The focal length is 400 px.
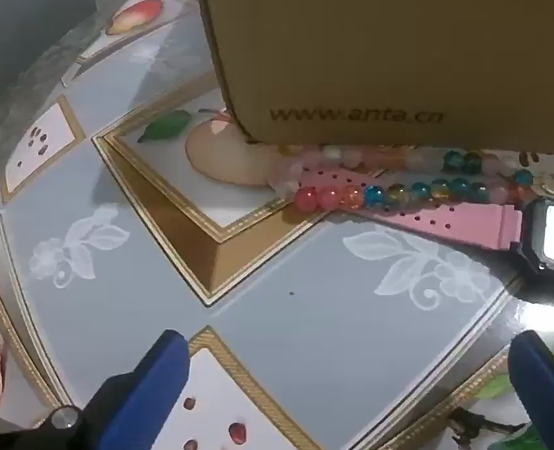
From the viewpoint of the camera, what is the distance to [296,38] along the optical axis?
12.4 cm

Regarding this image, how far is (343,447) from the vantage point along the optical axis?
110mm

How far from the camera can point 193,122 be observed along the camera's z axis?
19.2 centimetres

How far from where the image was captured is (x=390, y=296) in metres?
0.13

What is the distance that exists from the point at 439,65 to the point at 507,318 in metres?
0.10

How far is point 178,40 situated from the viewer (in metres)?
0.24

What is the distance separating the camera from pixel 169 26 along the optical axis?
0.25 meters

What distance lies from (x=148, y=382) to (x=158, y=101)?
0.16 m

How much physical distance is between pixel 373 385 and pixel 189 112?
0.15 m

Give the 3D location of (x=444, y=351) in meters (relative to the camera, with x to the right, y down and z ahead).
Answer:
(0.055, 0.043, 0.121)

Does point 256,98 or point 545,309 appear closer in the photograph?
point 545,309

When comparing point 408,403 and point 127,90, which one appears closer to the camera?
point 408,403

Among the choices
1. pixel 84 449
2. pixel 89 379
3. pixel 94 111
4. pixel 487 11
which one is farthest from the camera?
pixel 94 111

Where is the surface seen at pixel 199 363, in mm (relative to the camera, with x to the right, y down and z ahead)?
(-28, 47, 131)

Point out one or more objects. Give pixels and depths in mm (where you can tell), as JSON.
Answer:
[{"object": "worktop", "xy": [279, 283], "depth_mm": 142}, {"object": "colorful bead string", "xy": [382, 191]}, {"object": "cardboard box", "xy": [473, 39], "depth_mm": 111}]

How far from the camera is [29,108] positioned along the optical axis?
1.00 m

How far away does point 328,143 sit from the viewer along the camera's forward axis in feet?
0.56

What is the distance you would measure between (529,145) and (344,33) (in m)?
0.10
